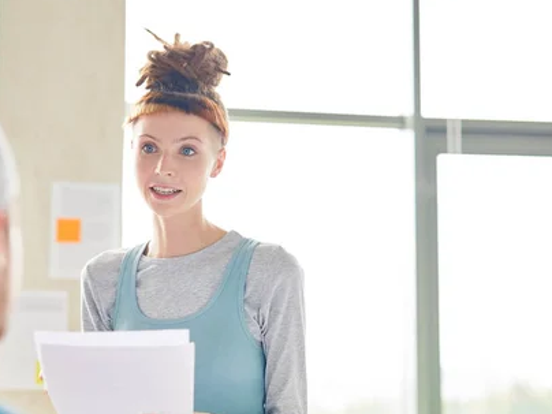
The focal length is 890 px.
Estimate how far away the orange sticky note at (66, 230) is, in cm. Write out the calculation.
Opposite edges: (54, 230), (81, 230)
Actual span ≈ 8.9 cm
Span in pixels = 81 - 54 = 27 px
Depth = focal length * actual span / span in pixels = 890 * 8.9 / 27 = 293.4 cm
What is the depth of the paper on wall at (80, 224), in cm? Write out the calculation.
Opposite edges: (77, 182), (77, 279)
Actual span ≈ 32.8 cm
Span in pixels = 279 - 182 = 97 px
Depth = focal length * actual span / span in pixels = 890 * 32.8 / 97 = 300.9 cm
